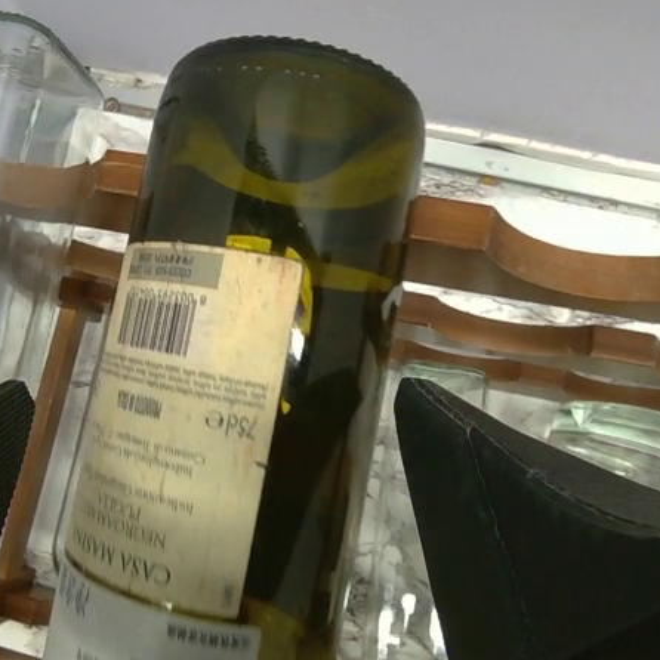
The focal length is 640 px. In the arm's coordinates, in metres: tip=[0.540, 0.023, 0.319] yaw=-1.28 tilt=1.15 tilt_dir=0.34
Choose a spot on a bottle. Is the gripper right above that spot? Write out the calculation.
Bottle: pixel (234, 404)
Where the gripper would land: (211, 393)
Gap right in the image ≈ 0.006 m
Gap up in the image ≈ -0.005 m
Image right, in the arm's axes = (cos(yaw), sin(yaw)) = (cos(-1.28), sin(-1.28)) = (0.287, -0.958)
Image up, in the arm's axes = (-sin(yaw), cos(yaw)) = (0.958, 0.287)
Move = gap right × image right + gap up × image up = 0.006 × (0.287, -0.958) + (-0.005) × (0.958, 0.287) = (-0.003, -0.007) m
Goal = tip + move = (0.540, 0.023) + (-0.003, -0.007) = (0.537, 0.016) m
Distance to move = √((-0.003)² + (-0.007)²) = 0.008 m
Lined up (within 0.02 m)? 0.008 < 0.02, so yes
